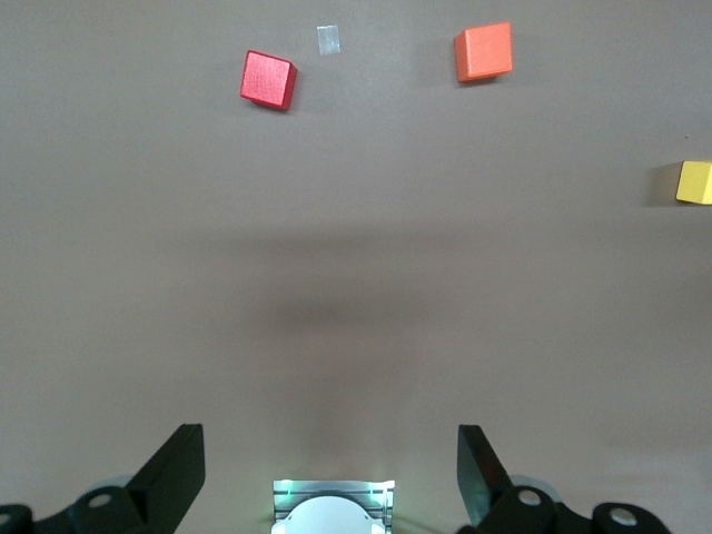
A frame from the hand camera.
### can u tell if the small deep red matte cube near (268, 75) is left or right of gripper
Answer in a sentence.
Horizontally, the small deep red matte cube near (268, 75) is offset from the gripper to the left.

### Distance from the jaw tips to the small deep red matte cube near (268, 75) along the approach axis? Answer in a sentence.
The gripper's remaining advance to be level with the small deep red matte cube near (268, 75) is 12.9 in.

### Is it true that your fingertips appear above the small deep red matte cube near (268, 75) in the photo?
No.

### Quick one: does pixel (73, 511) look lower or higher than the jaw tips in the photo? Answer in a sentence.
Pixel (73, 511) is lower in the photo.

